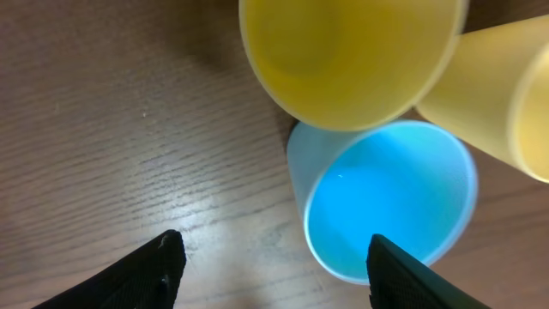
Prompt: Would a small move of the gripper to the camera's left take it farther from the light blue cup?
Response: yes

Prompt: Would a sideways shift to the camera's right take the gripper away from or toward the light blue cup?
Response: toward

